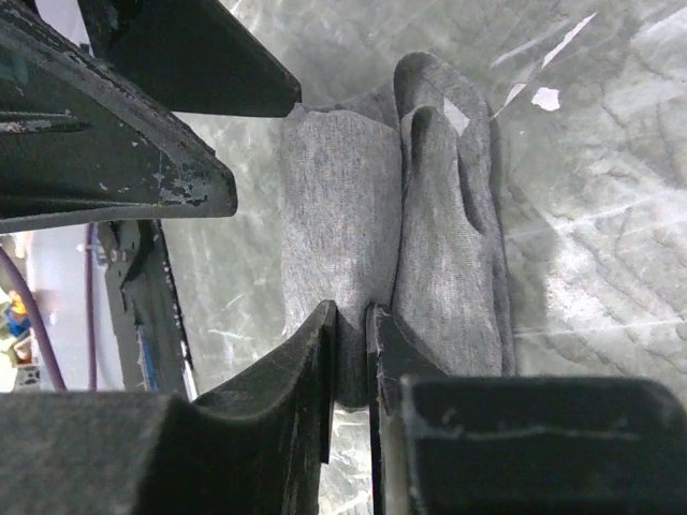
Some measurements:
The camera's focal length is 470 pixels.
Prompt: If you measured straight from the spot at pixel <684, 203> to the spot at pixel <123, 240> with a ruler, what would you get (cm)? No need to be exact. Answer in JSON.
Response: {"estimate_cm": 39}

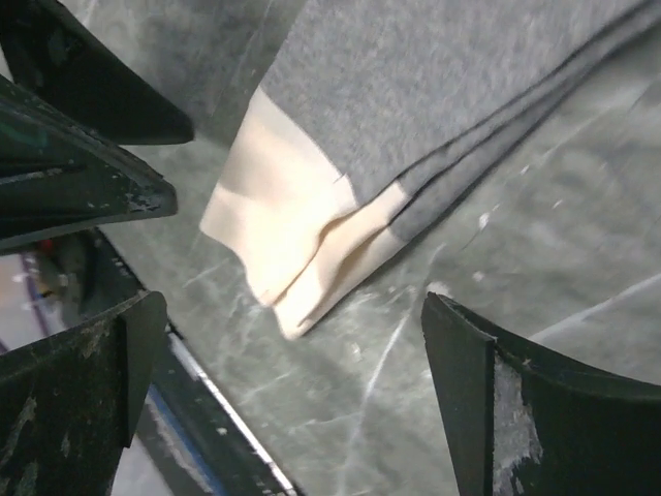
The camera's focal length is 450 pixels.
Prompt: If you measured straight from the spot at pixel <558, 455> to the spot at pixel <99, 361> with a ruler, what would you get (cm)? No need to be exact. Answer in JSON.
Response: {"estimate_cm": 10}

